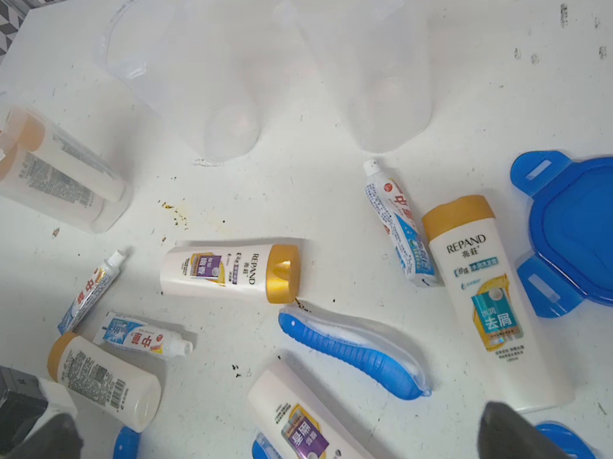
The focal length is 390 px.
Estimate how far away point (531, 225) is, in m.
0.248
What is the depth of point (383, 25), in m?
0.211
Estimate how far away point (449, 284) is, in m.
0.242
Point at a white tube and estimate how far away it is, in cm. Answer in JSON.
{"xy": [124, 333], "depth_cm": 33.5}
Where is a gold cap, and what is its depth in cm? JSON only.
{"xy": [469, 208], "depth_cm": 24.9}
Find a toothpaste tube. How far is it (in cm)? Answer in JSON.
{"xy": [387, 196], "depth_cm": 28.7}
